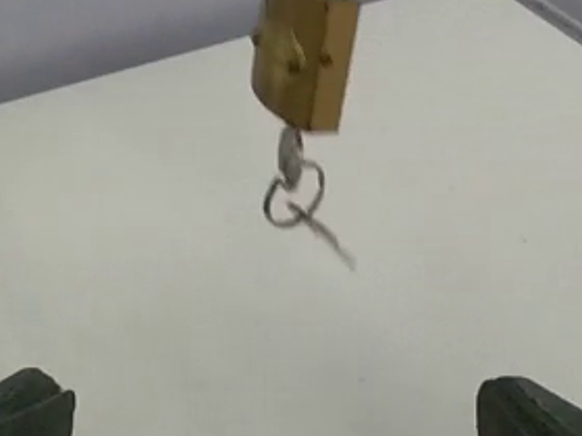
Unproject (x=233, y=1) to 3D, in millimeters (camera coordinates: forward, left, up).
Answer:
(821, 56, 212)

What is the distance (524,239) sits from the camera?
596 millimetres

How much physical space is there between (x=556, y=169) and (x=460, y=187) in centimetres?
8.3

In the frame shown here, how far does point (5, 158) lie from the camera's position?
67.0 centimetres

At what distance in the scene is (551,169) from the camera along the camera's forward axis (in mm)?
657

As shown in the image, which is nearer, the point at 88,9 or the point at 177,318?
the point at 177,318

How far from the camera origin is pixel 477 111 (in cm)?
71.8

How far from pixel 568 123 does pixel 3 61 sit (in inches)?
19.74

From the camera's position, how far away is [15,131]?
70.0 cm

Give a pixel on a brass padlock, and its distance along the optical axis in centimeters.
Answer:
(308,48), 15.6 centimeters

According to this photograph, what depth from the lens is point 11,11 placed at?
2.369 ft

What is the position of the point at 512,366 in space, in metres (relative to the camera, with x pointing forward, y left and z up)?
(0.507, -0.139, -0.094)

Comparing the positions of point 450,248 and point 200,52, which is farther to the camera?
point 200,52

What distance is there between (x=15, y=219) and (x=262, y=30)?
19.34 inches

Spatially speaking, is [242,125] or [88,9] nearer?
[242,125]

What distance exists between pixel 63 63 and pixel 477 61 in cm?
38.7

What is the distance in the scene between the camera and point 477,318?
53.8 centimetres

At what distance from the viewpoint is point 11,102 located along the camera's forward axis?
0.73 metres
